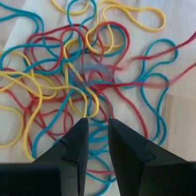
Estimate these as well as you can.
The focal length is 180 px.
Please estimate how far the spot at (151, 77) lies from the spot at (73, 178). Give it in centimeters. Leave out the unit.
17.5
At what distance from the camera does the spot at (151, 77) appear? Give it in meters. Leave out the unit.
0.197
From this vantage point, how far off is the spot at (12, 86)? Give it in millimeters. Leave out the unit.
168
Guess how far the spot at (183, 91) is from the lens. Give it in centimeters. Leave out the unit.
19.9
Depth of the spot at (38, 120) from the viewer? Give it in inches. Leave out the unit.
6.4
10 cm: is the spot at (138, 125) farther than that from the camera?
yes
